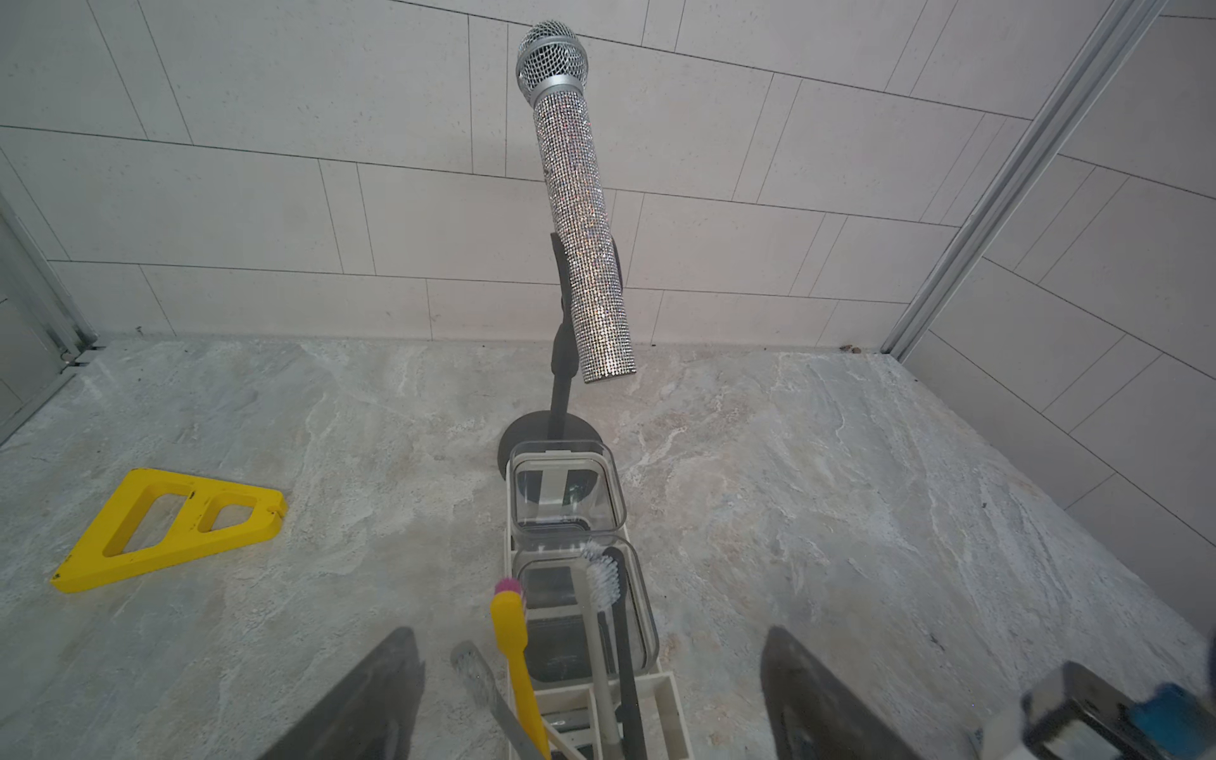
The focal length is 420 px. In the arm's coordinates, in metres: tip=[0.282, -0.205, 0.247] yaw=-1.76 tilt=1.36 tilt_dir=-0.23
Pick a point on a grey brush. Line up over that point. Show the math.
Grey brush: at (470, 666)
Going straight down, the gripper lands: below the picture
Gap right in the picture ≈ -0.046 m
Gap up in the picture ≈ 0.077 m
Picture right, in the arm's axes = (cos(yaw), sin(yaw)) = (cos(-1.76), sin(-1.76)) = (-0.188, -0.982)
Picture up, in the arm's axes = (-sin(yaw), cos(yaw)) = (0.982, -0.188)
Move = gap right · picture right + gap up · picture up = -0.046 · (-0.188, -0.982) + 0.077 · (0.982, -0.188) = (0.084, 0.031) m
Goal = tip + move = (0.282, -0.205) + (0.084, 0.031) = (0.366, -0.174) m
Distance to move = √(0.084² + 0.031²) = 0.090 m
Lined up to begin with (within 0.02 m)? 0.090 ≥ 0.02, so no
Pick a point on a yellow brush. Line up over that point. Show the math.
Yellow brush: at (508, 592)
Going straight down, the gripper lands: below the picture
Gap right in the picture ≈ -0.022 m
Gap up in the picture ≈ 0.048 m
Picture right, in the arm's axes = (cos(yaw), sin(yaw)) = (cos(-1.76), sin(-1.76)) = (-0.188, -0.982)
Picture up, in the arm's axes = (-sin(yaw), cos(yaw)) = (0.982, -0.188)
Move = gap right · picture right + gap up · picture up = -0.022 · (-0.188, -0.982) + 0.048 · (0.982, -0.188) = (0.051, 0.013) m
Goal = tip + move = (0.282, -0.205) + (0.051, 0.013) = (0.333, -0.192) m
Distance to move = √(0.051² + 0.013²) = 0.053 m
Lined up to begin with (within 0.02 m)? 0.053 ≥ 0.02, so no
